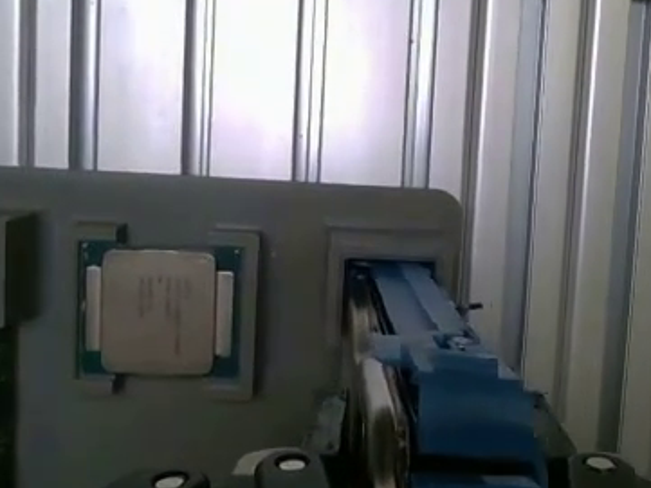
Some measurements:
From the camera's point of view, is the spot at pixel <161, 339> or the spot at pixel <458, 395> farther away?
The spot at pixel <161, 339> is deeper.
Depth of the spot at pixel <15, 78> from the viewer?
24.9 cm from the camera.
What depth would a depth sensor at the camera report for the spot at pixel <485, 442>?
It's 11.4 cm away.
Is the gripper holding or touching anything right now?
Unclear, but a blue and shiny metal part reaches the right-hand slot.
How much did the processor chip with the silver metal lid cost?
I can't tell its price from the photo.
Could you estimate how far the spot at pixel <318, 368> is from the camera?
25.6 cm, roughly.
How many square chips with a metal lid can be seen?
Just one.
